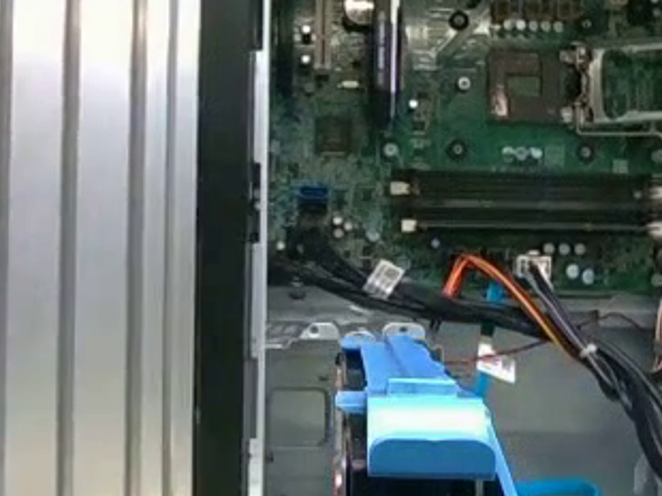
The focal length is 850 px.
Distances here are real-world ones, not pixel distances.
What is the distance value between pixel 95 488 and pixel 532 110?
1.104ft

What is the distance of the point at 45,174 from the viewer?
503mm

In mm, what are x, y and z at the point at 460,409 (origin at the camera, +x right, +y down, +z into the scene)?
(18, 23, 119)

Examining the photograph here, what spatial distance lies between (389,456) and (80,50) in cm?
44.9

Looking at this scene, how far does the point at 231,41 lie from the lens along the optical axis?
0.328 m

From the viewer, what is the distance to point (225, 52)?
328 millimetres

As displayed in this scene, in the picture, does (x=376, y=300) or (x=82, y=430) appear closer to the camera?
(x=376, y=300)

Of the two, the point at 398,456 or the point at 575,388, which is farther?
the point at 575,388

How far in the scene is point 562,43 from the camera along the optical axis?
1.598ft

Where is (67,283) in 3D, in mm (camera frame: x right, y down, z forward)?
(-155, 21, 503)

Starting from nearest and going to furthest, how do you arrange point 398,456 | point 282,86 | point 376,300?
1. point 398,456
2. point 376,300
3. point 282,86

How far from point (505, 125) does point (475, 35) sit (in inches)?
2.16

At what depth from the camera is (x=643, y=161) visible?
1.596ft

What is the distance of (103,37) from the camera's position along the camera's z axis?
506 mm

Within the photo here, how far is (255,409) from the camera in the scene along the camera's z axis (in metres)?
0.332

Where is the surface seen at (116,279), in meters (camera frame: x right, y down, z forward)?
(-0.126, 0.018, 0.502)

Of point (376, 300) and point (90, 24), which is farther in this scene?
point (90, 24)

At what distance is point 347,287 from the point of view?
423 millimetres

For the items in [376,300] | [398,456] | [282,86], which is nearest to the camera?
[398,456]

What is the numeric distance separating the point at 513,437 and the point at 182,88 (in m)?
0.285

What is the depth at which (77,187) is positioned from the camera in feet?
1.651

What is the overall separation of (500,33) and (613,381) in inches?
8.11

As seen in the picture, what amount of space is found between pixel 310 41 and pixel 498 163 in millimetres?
128
